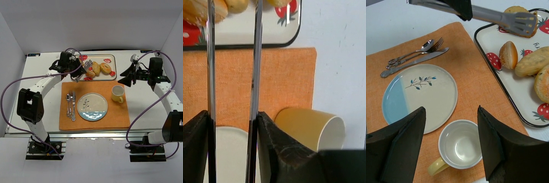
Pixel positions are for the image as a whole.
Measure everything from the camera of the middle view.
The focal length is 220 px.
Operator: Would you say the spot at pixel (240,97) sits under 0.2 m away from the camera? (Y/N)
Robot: N
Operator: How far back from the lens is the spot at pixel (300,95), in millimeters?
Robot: 433 mm
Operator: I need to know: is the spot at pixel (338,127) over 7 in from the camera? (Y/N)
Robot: Y
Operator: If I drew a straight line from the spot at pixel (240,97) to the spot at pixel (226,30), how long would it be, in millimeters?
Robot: 103 mm
